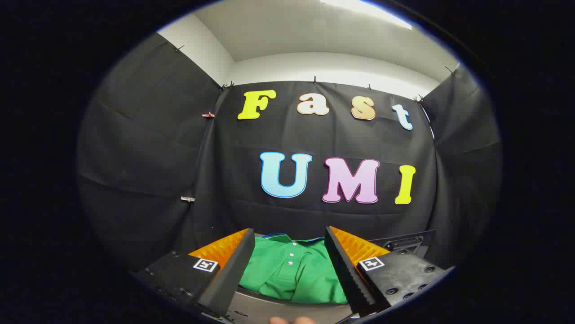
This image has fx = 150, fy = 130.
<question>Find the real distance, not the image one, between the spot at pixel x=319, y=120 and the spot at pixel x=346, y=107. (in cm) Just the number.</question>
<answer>29.7</answer>
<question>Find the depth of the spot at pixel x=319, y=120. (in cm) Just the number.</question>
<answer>115.7</answer>
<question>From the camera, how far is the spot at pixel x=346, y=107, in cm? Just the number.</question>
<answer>114.2</answer>
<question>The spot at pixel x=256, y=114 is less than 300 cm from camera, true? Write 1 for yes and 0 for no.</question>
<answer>1</answer>
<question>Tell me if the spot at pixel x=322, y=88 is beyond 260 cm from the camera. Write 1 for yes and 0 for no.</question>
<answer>0</answer>
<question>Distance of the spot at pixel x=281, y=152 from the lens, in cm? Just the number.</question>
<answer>116.8</answer>
